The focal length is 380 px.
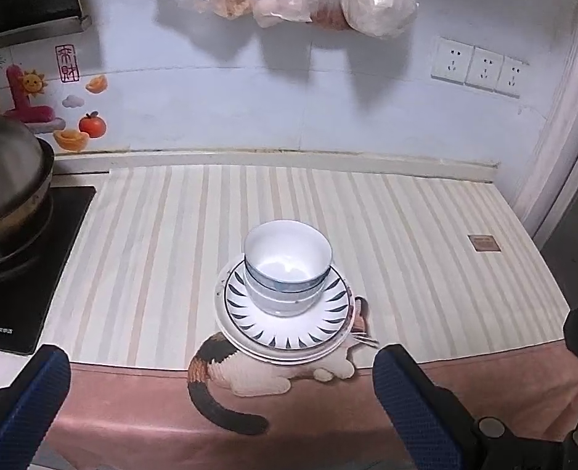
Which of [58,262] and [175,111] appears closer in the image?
[58,262]

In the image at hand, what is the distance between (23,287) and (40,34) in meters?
0.432

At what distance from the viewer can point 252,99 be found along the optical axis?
705 millimetres

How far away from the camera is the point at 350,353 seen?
0.518 m

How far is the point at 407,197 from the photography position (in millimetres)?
801

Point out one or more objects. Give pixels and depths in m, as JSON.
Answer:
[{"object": "striped cloth", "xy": [413, 239], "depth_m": 0.710}]

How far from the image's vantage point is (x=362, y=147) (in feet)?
2.670

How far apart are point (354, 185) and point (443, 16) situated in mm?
411

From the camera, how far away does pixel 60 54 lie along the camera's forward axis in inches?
22.14

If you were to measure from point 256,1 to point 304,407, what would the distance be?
1.894ft

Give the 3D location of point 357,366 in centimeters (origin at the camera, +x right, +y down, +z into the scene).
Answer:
(10.2, 18.3, 50.5)

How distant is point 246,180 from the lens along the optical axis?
771mm

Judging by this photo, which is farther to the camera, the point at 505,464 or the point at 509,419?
the point at 509,419

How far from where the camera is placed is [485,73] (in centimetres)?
69.8

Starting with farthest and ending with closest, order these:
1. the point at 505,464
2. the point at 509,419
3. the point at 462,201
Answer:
the point at 462,201, the point at 509,419, the point at 505,464

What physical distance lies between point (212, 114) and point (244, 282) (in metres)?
0.388

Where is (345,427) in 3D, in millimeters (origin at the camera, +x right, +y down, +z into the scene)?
(81, 244, 438)

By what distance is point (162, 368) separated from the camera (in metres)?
0.458
